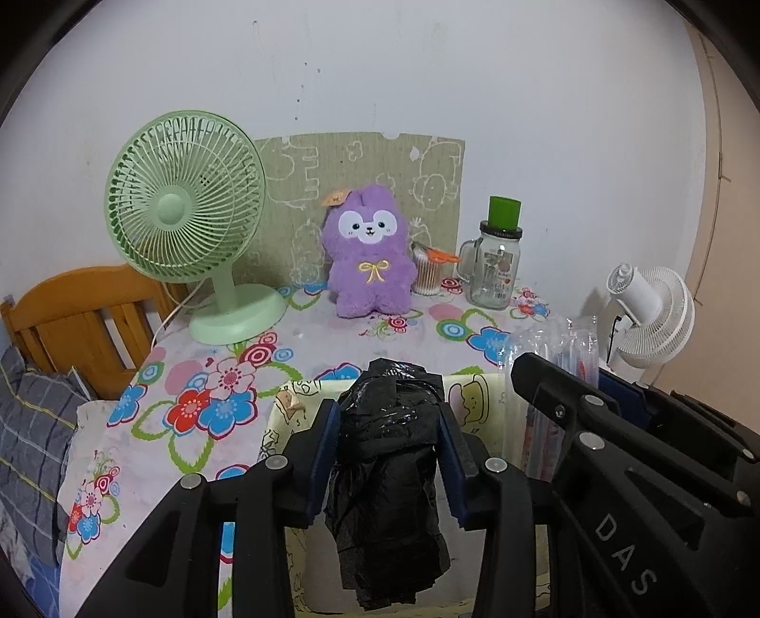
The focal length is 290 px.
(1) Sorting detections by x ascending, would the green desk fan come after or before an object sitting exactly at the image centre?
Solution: before
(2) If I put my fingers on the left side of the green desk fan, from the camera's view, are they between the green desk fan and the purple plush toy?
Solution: no
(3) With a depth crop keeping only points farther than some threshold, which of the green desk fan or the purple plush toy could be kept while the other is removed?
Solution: the purple plush toy
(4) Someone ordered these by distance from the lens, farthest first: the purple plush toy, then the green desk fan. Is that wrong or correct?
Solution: correct
